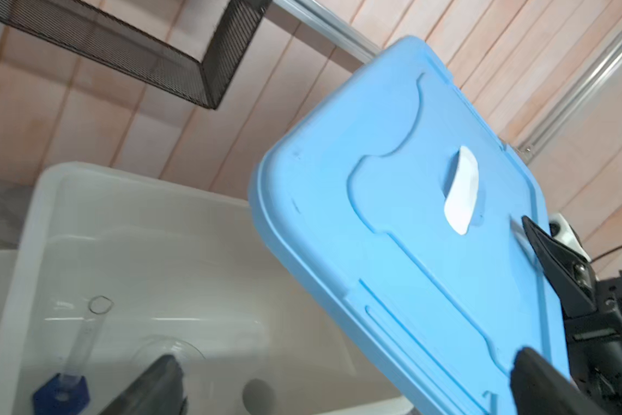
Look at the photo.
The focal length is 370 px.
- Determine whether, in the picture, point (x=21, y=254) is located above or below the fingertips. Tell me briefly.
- In the picture, point (x=21, y=254) is above the fingertips.
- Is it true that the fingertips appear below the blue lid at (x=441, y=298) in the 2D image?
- Yes.
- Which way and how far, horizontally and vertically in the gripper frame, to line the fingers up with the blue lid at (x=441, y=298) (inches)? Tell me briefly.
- Shift 2.2in right and 2.8in down.
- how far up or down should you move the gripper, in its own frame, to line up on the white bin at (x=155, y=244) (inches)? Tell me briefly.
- You'd move 6.5in down.
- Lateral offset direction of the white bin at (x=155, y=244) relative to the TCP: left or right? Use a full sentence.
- To grasp the white bin at (x=155, y=244), the jaws have to slide left.
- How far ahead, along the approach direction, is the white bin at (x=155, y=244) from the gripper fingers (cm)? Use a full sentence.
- The gripper's remaining advance to be level with the white bin at (x=155, y=244) is 25.7cm.
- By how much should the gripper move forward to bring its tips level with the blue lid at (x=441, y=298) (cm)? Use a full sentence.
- The approach depth from the fingertips to the blue lid at (x=441, y=298) is about 9.1cm.
